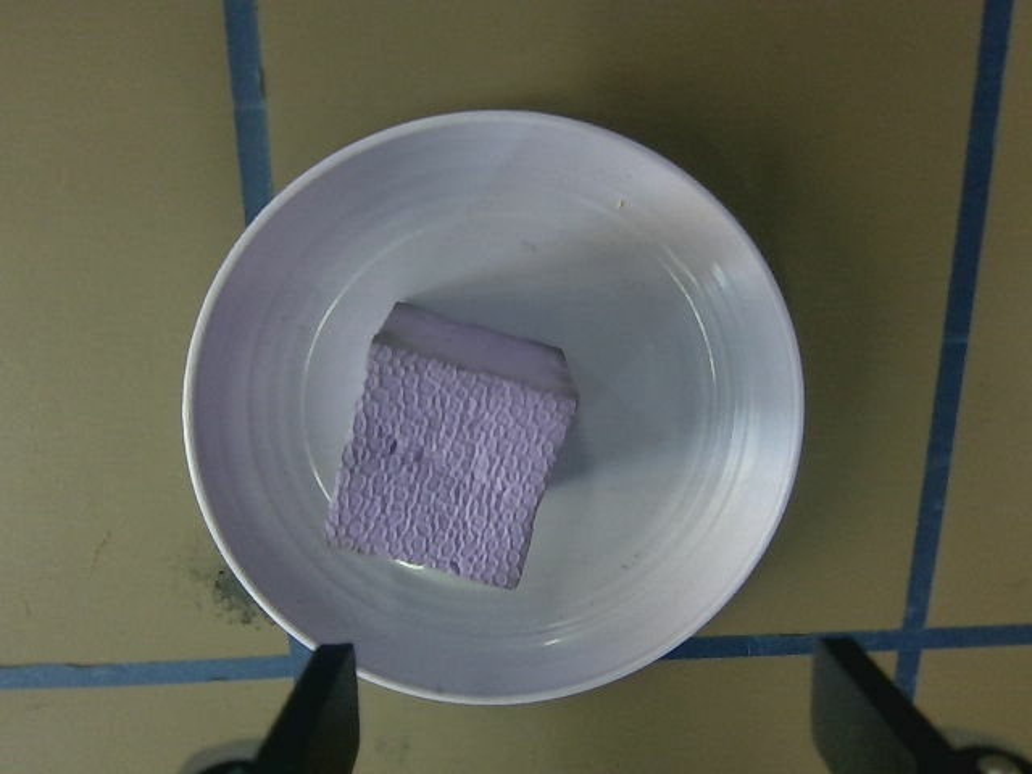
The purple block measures 0.054 metres across.
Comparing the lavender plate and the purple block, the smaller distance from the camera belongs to the purple block.
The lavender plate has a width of 0.197 metres.
